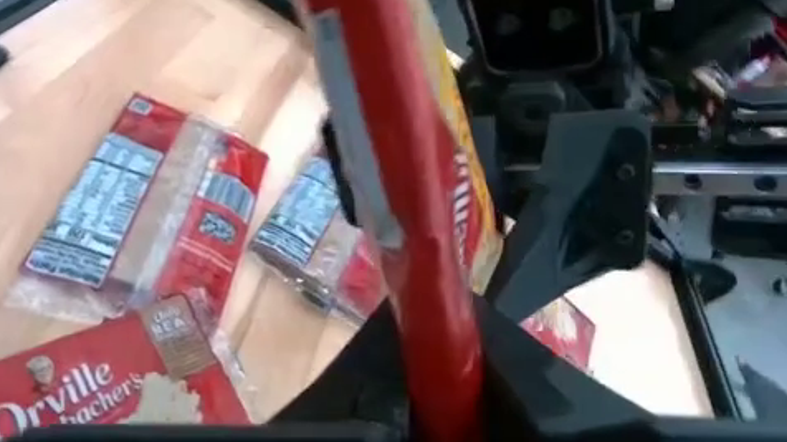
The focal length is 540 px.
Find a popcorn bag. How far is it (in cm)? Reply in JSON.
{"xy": [141, 242], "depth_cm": 30.7}
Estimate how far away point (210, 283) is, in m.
0.317
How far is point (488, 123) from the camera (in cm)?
18.9
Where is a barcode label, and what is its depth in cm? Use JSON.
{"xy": [222, 191], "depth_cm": 35.8}
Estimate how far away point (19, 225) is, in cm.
28.6
